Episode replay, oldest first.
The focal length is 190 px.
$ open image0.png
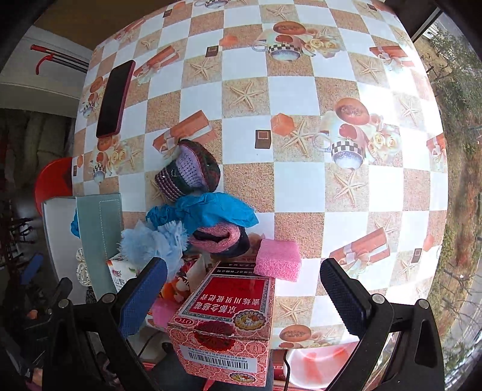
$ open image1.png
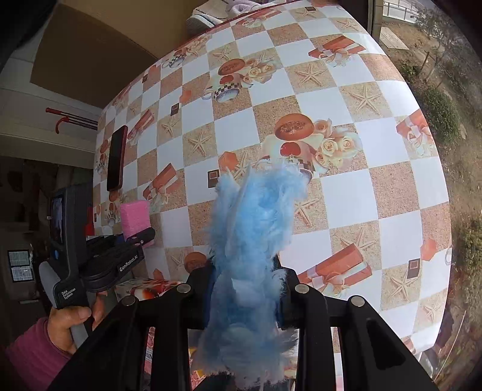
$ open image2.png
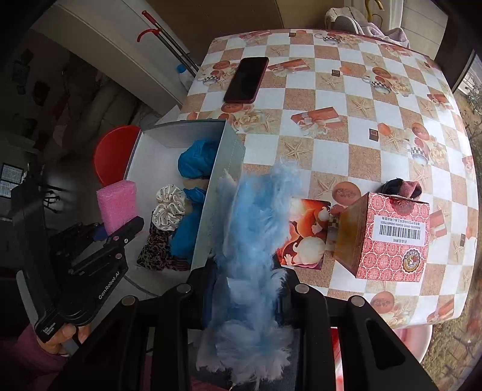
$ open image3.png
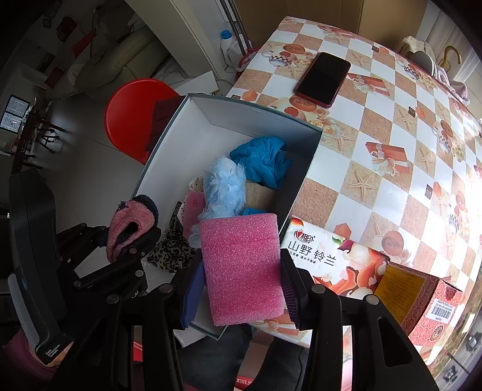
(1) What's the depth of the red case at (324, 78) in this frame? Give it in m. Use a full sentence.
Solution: The estimated depth of the red case at (324, 78) from the camera is 0.277 m.
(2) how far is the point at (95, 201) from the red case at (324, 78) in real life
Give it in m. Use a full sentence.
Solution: A string stretched from the red case at (324, 78) to the point at (95, 201) would measure 1.639 m.
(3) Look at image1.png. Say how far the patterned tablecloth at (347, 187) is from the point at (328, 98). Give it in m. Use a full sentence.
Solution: The point at (328, 98) lies at a distance from the patterned tablecloth at (347, 187) of about 0.126 m.
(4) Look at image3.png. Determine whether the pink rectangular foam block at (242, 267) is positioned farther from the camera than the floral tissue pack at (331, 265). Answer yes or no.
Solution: No.
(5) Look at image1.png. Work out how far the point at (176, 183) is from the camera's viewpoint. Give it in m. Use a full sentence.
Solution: From the look of it, the point at (176, 183) is 0.294 m from the camera.
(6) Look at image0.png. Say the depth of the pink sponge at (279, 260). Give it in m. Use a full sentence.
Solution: Seen from the camera, the pink sponge at (279, 260) lies at a depth of 0.173 m.
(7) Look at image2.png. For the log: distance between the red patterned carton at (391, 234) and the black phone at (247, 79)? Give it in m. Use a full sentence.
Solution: The real-world distance between the red patterned carton at (391, 234) and the black phone at (247, 79) is approximately 0.415 m.
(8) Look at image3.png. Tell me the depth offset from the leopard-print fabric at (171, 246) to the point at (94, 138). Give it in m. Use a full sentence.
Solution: The distance from the camera to the point at (94, 138) minus the distance to the leopard-print fabric at (171, 246) comes out to 0.989 m.
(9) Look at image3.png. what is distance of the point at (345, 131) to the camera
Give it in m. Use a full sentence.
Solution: The estimated depth of the point at (345, 131) from the camera is 0.270 m.
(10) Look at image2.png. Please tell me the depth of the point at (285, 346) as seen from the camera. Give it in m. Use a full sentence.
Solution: The range from the camera to the point at (285, 346) is 0.068 m.
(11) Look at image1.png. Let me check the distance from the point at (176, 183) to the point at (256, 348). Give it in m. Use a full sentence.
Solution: The straight-line distance between the point at (176, 183) and the point at (256, 348) is 0.276 m.
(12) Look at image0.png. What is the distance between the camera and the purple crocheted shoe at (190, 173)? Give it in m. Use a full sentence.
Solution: Seen from the camera, the purple crocheted shoe at (190, 173) lies at a depth of 0.204 m.
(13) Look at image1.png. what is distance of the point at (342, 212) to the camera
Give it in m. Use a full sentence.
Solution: Looking through the camera, the point at (342, 212) is about 0.199 m away.
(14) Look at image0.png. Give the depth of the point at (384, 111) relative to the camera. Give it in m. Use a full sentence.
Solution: Seen from the camera, the point at (384, 111) lies at a depth of 0.185 m.
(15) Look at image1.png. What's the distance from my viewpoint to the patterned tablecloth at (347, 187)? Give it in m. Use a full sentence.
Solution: The patterned tablecloth at (347, 187) sits 0.198 m from the camera.
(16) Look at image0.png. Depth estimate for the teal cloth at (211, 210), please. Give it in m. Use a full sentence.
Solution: The distance from the camera to the teal cloth at (211, 210) comes out to 0.184 m.
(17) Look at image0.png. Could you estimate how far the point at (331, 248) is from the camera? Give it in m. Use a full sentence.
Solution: The distance from the camera to the point at (331, 248) comes out to 0.226 m.
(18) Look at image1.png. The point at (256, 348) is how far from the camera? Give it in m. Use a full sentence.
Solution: From the lens, the point at (256, 348) is about 0.067 m away.
